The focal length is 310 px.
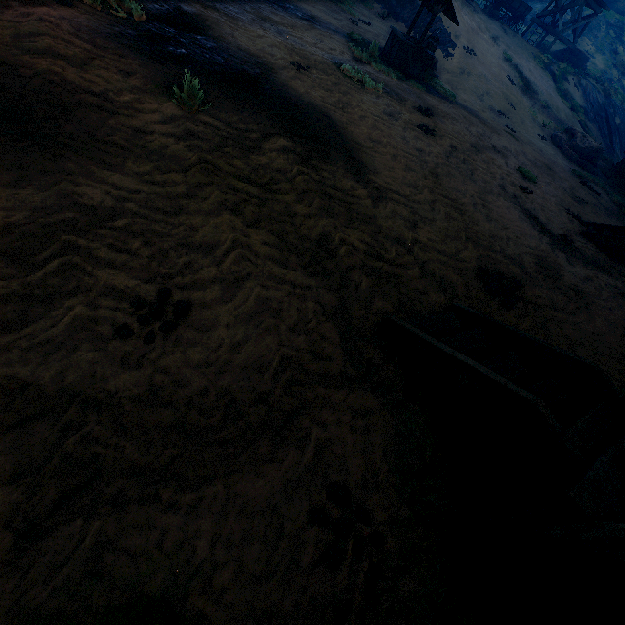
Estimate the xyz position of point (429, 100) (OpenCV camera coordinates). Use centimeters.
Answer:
(384, -698, 1027)

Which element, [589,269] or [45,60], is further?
[589,269]

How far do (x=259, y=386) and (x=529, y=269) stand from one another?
5.54m

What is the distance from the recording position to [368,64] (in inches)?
393

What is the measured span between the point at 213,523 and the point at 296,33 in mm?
11489

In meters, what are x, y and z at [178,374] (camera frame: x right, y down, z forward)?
(-0.99, 0.46, 2.29)

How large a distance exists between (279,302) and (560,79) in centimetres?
3233

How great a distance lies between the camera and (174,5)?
6316 millimetres

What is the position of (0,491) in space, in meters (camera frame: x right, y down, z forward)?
(-1.62, 0.93, 1.62)

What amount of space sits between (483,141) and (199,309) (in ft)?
36.8

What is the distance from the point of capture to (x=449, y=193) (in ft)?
21.0

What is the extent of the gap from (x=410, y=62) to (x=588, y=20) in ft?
76.7

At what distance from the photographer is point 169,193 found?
10.9 ft

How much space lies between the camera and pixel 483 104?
47.6 feet

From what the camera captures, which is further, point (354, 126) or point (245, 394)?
point (354, 126)

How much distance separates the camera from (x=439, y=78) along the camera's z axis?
13.8 m

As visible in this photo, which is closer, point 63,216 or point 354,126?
point 63,216

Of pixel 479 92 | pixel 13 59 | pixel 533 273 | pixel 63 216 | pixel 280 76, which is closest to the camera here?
pixel 63 216

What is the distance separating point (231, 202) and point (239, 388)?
7.34 ft

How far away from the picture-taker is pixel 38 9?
171 inches

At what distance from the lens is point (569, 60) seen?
1016 inches

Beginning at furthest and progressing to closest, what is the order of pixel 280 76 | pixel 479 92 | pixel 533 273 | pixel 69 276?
pixel 479 92, pixel 280 76, pixel 533 273, pixel 69 276

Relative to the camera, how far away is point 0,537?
1535 mm
